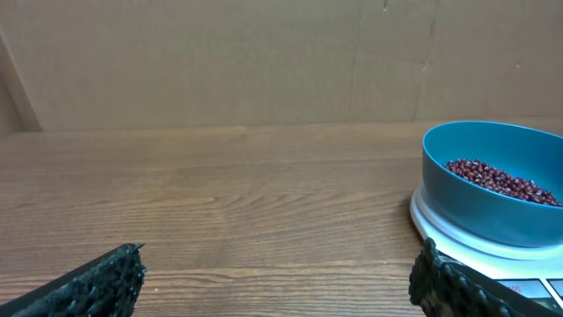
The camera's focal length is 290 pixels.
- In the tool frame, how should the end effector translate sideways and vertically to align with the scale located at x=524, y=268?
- right: 0.223 m; down: 0.132 m
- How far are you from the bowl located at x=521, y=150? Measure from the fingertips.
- 0.375 m
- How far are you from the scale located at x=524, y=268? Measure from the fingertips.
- 0.286 m
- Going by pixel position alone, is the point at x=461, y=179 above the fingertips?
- yes
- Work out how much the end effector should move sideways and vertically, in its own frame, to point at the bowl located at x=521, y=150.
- right: 0.283 m; down: 0.065 m
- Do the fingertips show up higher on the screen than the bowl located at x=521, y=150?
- no
